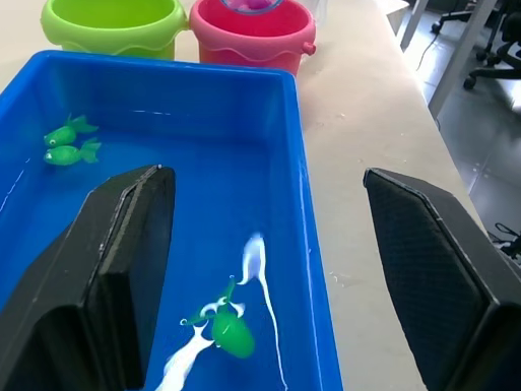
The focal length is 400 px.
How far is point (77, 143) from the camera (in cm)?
30.9
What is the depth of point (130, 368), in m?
0.07
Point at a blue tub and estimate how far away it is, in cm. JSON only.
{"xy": [256, 166], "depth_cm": 31.9}
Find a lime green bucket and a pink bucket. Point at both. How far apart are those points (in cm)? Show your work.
Lime green bucket: at (139, 29), depth ≈ 33.3 cm
Pink bucket: at (270, 40), depth ≈ 35.2 cm
Offset across the image ≈ 11.0 cm
Depth offset = 35.2 − 33.3 = 1.9 cm
Distance = √(offset across the image² + depth offset²) = √(11.0² + 1.9²) = 11.2 cm
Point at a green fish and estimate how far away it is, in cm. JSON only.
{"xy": [64, 135], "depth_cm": 29.6}
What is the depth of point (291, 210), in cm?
21.1
